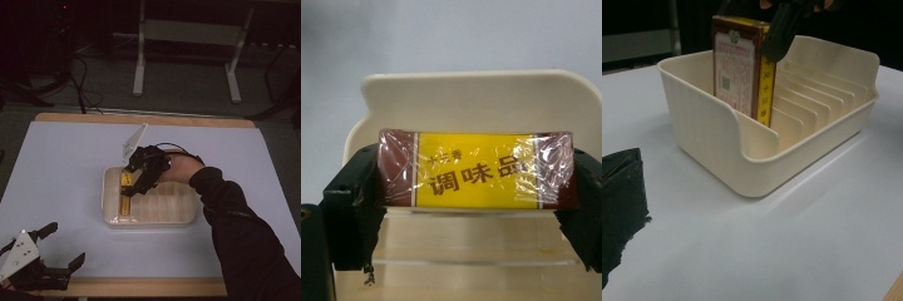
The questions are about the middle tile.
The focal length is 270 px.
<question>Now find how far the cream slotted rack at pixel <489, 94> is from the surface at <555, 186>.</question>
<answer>8.0 cm</answer>
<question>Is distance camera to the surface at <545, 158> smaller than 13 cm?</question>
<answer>Yes</answer>
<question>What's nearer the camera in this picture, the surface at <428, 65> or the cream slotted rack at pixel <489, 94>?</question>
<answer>The cream slotted rack at pixel <489, 94></answer>
